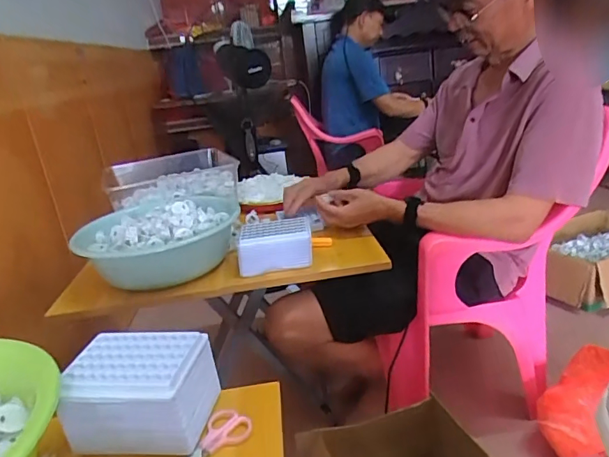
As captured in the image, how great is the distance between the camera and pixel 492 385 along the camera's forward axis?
4.302 feet

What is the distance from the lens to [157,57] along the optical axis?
1.725 m

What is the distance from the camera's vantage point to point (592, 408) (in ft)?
3.118

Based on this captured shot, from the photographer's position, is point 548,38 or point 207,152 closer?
point 548,38

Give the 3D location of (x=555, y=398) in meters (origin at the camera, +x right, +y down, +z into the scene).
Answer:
(0.516, 0.349, 0.975)

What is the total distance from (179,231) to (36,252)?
59.4 cm

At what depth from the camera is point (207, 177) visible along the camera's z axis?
43.75 inches

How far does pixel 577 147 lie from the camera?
32.18 inches

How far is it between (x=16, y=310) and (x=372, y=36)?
6.101ft

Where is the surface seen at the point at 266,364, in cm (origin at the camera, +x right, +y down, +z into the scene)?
(-8.8, 31.6, 110.0)

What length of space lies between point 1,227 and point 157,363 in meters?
0.870

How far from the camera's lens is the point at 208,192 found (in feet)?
3.405

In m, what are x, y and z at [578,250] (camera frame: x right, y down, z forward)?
(0.911, 0.073, 1.579)

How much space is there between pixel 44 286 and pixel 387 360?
896 mm

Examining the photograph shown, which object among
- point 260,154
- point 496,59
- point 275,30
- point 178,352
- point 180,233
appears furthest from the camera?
point 260,154

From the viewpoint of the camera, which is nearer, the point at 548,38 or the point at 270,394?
the point at 270,394

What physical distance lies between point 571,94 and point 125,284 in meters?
0.833

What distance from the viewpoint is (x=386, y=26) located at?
2.251 metres

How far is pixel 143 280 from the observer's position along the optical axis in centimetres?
80.3

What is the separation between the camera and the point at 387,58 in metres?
2.386

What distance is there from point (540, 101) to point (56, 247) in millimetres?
1188

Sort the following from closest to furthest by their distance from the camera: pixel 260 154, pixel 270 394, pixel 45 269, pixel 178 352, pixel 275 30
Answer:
pixel 178 352 → pixel 270 394 → pixel 45 269 → pixel 275 30 → pixel 260 154

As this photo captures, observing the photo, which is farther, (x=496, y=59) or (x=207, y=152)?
(x=207, y=152)
